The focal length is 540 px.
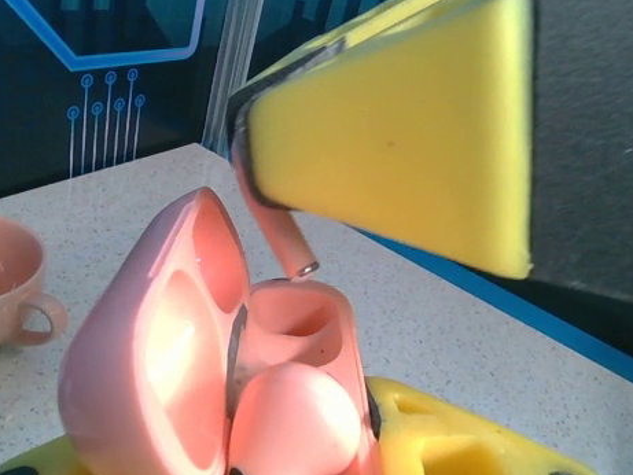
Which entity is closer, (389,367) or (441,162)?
(441,162)

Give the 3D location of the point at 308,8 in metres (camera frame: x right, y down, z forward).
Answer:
(-0.012, -0.329, 0.756)

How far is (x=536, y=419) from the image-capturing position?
0.541 m

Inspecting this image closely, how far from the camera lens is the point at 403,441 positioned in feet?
0.218

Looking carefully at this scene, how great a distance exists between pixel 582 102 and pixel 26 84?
634mm

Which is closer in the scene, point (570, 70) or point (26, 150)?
point (570, 70)

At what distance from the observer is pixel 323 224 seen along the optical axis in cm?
75.0

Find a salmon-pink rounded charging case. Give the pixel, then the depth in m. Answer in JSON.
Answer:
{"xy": [291, 466], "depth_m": 0.059}

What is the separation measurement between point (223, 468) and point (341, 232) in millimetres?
687

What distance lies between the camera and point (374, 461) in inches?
2.50

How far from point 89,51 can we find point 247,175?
2.087 ft

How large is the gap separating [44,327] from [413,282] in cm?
43.2

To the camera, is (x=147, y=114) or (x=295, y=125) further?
(x=147, y=114)

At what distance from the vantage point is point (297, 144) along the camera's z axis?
73 mm

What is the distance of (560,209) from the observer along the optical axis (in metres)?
0.067

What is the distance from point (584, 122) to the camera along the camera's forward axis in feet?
0.213

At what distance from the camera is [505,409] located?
0.542m

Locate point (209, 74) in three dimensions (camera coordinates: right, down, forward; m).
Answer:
(-0.169, -0.257, 0.826)
